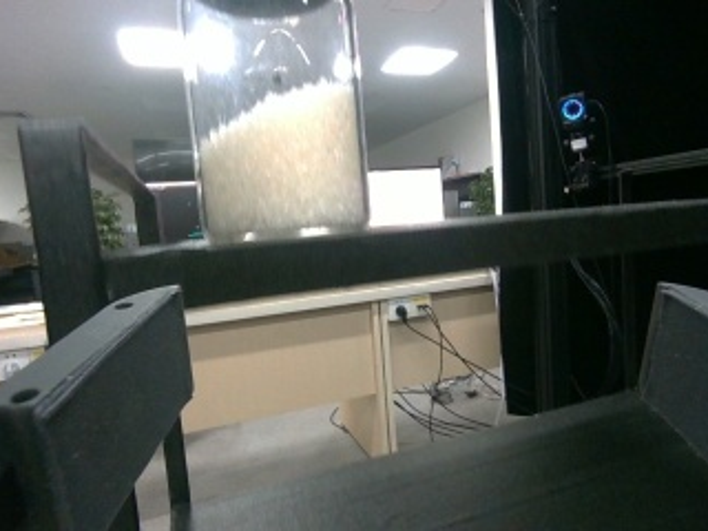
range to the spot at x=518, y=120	4.8 feet.
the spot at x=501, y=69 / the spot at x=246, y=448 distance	5.9 feet.
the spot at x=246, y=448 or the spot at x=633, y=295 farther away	The spot at x=246, y=448.
